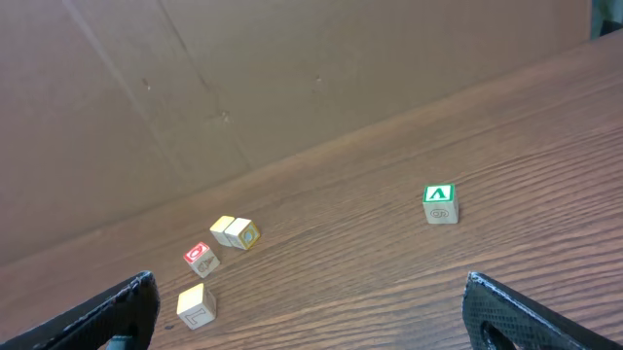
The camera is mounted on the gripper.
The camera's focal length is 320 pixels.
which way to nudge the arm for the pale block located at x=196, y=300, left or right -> left
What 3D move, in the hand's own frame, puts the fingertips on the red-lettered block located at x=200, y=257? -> left 0.144 meters, down 0.199 meters, forward 0.256 meters
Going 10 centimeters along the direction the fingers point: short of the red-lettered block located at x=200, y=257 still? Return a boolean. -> true
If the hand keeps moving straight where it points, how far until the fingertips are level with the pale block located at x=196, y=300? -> 0.180 meters
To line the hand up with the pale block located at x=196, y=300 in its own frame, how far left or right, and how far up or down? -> left 0.123 meters, down 0.196 meters
